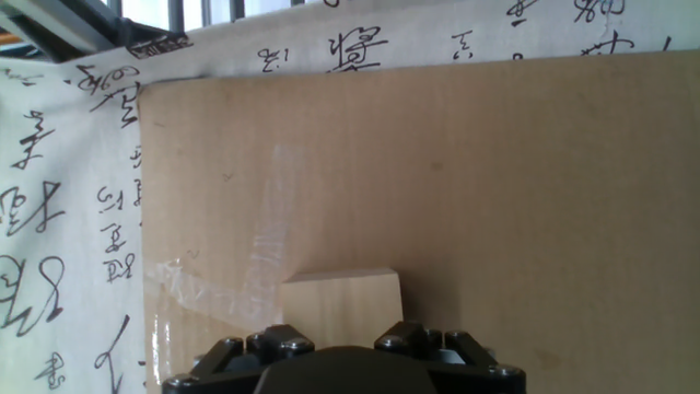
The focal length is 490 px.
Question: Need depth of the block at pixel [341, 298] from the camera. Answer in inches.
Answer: The range from the camera to the block at pixel [341, 298] is 8.1 in.

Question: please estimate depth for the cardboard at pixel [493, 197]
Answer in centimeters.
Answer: The depth of the cardboard at pixel [493, 197] is 30.3 cm.

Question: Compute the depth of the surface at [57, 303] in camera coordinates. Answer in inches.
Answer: The depth of the surface at [57, 303] is 11.8 in.

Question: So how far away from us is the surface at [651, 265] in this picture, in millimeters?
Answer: The distance between the lens and the surface at [651, 265] is 300 mm.

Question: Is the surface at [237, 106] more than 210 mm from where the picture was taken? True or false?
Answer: True.

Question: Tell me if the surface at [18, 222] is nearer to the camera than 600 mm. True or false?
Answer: True.

